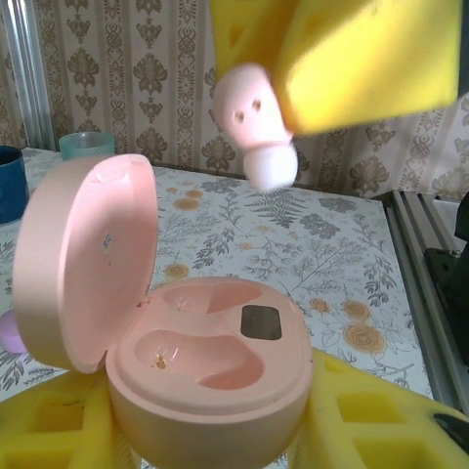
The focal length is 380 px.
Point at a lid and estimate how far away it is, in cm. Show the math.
Position in the image: (84, 262)
Endpoints: (62, 367), (104, 158)
Size in the image = √((104 − 62)² + (367 − 158)²) = 213 px
Real size ≈ 3.7 cm
Distance from the camera = focal length × real size / size in the image = 380 × 3.7 / 213 = 6.6 cm
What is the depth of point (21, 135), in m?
0.800
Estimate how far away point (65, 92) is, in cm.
77.5
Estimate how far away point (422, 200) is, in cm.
65.2
